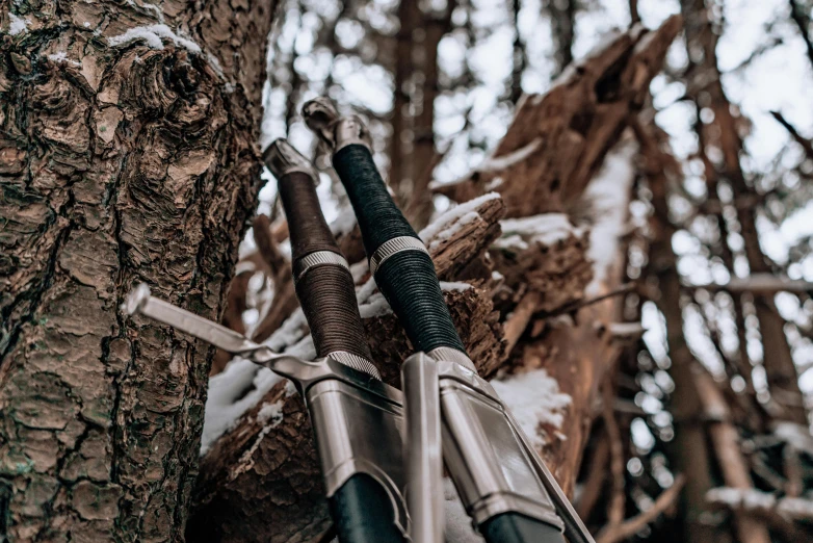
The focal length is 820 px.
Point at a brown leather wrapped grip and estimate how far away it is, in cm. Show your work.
Pixel: (322, 278)
Endpoints: (291, 174), (345, 351)
Size in the image = sqrt((345 - 291)^2 + (351 - 174)^2) = 185 px
Physical size: about 17.4 cm
Depth = focal length * physical size / size in the image = 820 * 17.4 / 185 = 77.1 cm
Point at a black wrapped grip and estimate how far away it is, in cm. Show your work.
Pixel: (403, 265)
Endpoints: (345, 147), (439, 346)
Size in the image = sqrt((439 - 345)^2 + (346 - 147)^2) = 220 px
Physical size: about 20.4 cm
Depth = focal length * physical size / size in the image = 820 * 20.4 / 220 = 76.0 cm
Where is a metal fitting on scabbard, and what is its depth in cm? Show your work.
Pixel: (490, 453)
Endpoints: (442, 361), (560, 529)
Size in the image = sqrt((560 - 442)^2 + (529 - 361)^2) = 205 px
Physical size: about 15.6 cm
Depth = focal length * physical size / size in the image = 820 * 15.6 / 205 = 62.4 cm
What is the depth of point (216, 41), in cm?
89.3
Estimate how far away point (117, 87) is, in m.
0.741
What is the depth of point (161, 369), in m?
0.702
